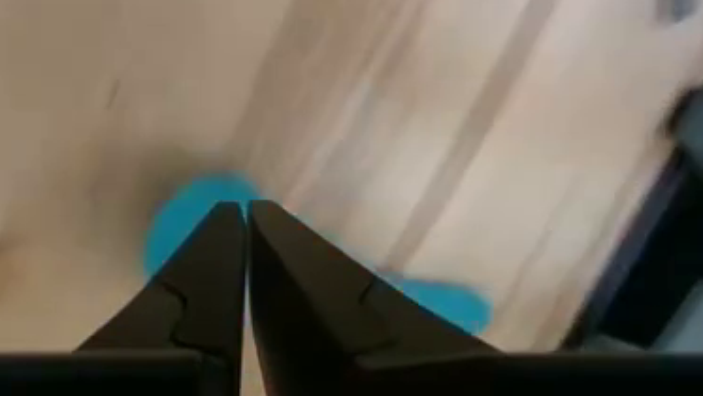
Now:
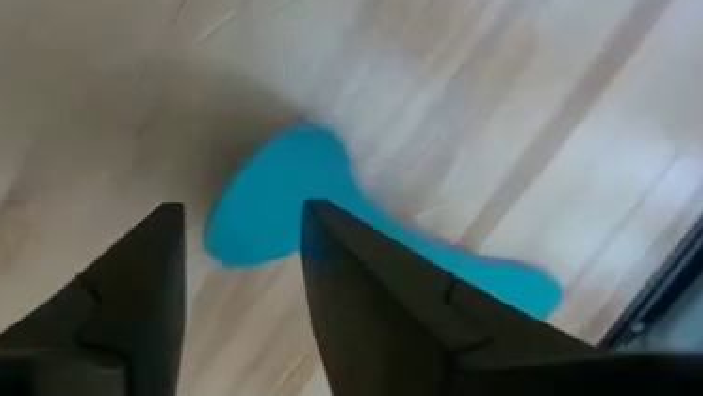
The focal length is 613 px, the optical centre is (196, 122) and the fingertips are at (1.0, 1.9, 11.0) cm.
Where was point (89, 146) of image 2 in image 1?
[51, 209]
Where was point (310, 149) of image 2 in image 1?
[233, 194]
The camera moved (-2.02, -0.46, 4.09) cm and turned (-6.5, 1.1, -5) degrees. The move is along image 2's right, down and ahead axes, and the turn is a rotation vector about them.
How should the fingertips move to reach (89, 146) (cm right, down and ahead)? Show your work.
Same point in image 1: (51, 209)
Lens distortion: small
Without the rotation = (51, 209) rotated by (6.5, -1.1, 5) degrees = (36, 126)
Disparity in x = 36 − 89 = -53 px
Pixels from centre = 36 − 196 = -160 px
Depth = (focal length × move right − pixels from centre × move ahead) / disparity = (613 × (-2.02) − (-160) × 4.09) / (-53) = (-1238.26 − (-654.4)) / (-53) = -583.86 / (-53) = 11.0 cm
Right of the camera = (x − centre x) × depth / focal length = (89 − 196) × 11.0 / 613 = -1.9 cm
Down from the camera = (y − centre y) × depth / focal length = (146 − 122) × 11.0 / 613 = 0.4 cm
Offset = (right, down, depth) − fingertips = (-1.9, 0.4, 11.0) − (1.0, 1.9, 11.0) = (-2.9, -1.5, 0.0) cm
Is that point where the fingertips would close? maybe
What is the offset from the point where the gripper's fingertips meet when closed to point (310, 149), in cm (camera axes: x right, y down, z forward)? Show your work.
Same point in image 1: (233, 194)
Lens distortion: small
Without the rotation = (233, 194) rotated by (6.5, -1.1, 5) degrees = (218, 127)
Disparity in x = 218 − 310 = -92 px
Pixels from centre = 218 − 196 = 22 px
Depth = (focal length × move right − pixels from centre × move ahead) / disparity = (613 × (-2.02) − 22 × 4.09) / (-92) = (-1238.26 − 89.98) / (-92) = -1328.24 / (-92) = 14.4 cm
Right of the camera = (x − centre x) × depth / focal length = (310 − 196) × 14.4 / 613 = 2.7 cm
Down from the camera = (y − centre y) × depth / focal length = (149 − 122) × 14.4 / 613 = 0.6 cm
Offset = (right, down, depth) − fingertips = (2.7, 0.6, 14.4) − (1.0, 1.9, 11.0) = (1.7, -1.3, 3.4) cm
Is that point where the fingertips would close? no
